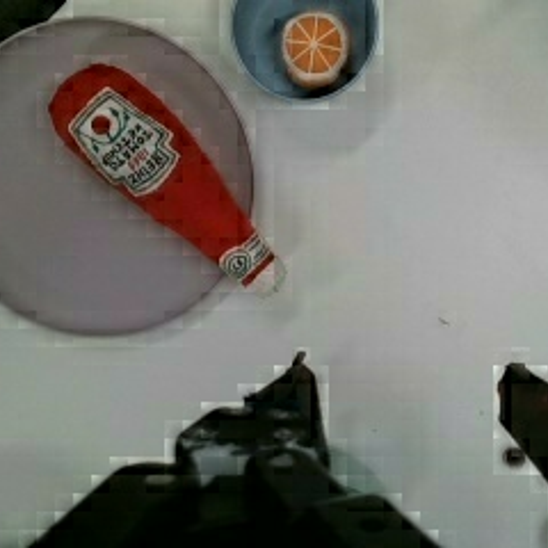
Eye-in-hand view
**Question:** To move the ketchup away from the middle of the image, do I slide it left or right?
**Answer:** left

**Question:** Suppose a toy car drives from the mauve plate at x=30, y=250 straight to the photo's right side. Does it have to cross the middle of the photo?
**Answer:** yes

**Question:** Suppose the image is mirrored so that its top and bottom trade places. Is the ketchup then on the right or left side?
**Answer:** left

